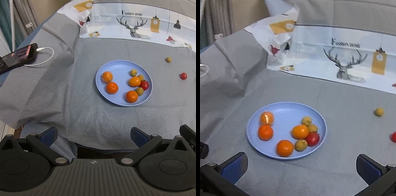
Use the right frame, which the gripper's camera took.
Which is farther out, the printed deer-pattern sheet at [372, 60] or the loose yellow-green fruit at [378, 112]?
The farther one is the printed deer-pattern sheet.

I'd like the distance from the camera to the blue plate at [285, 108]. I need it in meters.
0.490 meters.

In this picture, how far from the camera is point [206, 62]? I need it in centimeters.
The camera is 43.0 centimeters from point [206, 62].

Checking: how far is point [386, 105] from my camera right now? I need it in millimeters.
Around 528 millimeters.

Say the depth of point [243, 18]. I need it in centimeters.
Depth: 103.8 centimeters.

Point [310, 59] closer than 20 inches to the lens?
No

